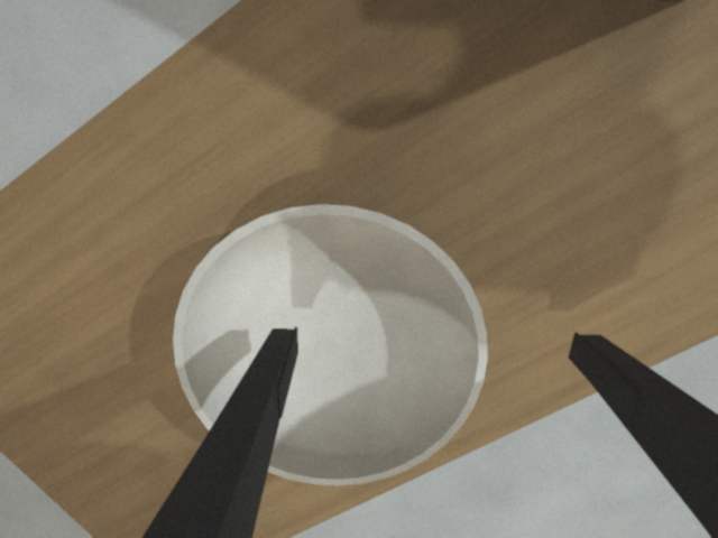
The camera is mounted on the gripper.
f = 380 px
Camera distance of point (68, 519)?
19.2 centimeters.
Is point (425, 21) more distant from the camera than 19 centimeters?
No.
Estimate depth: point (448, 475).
18.0 centimeters.
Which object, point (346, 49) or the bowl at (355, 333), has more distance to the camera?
The bowl at (355, 333).
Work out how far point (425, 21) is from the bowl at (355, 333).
11.4 centimeters.
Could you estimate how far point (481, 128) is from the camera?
13.4 centimeters.
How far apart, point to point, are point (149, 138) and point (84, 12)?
4.3 centimeters.
